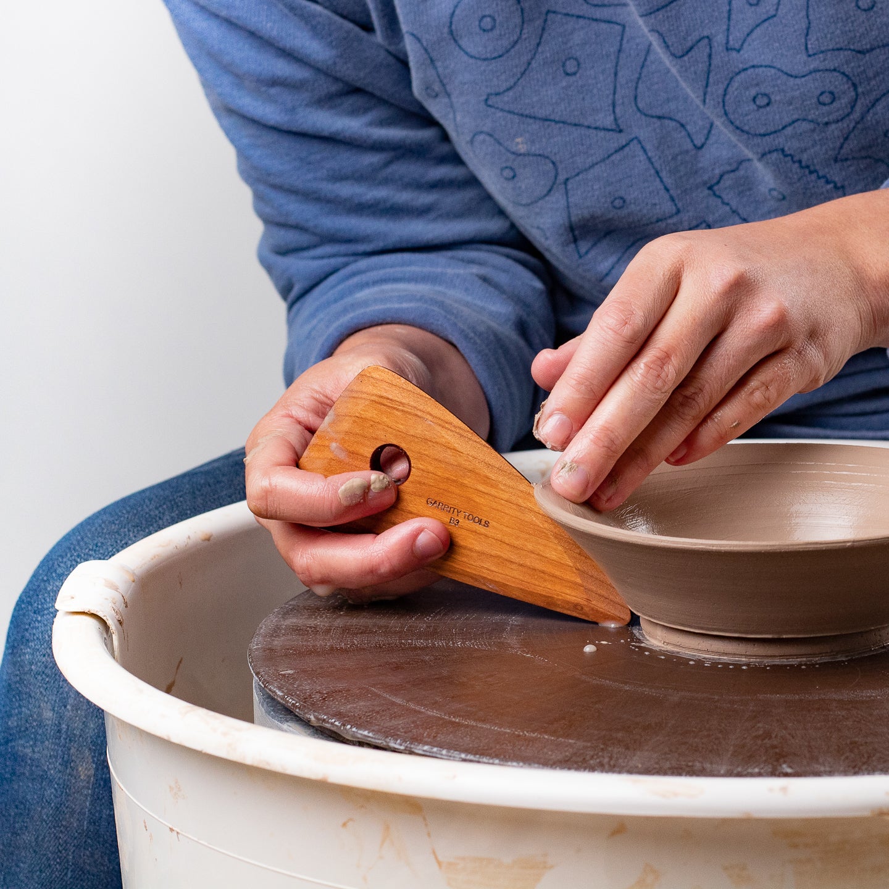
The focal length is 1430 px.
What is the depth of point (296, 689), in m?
0.493
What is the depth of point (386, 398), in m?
0.551
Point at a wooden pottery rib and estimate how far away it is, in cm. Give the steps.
Pixel: (462, 498)
Edges: (339, 399), (622, 623)
Size in the image = sqrt((622 - 339)^2 + (623 - 399)^2) = 361 px
Actual size: about 14.0 cm
Depth = focal length * actual size / size in the image = 1430 * 14.0 / 361 = 55.5 cm
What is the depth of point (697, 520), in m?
0.602
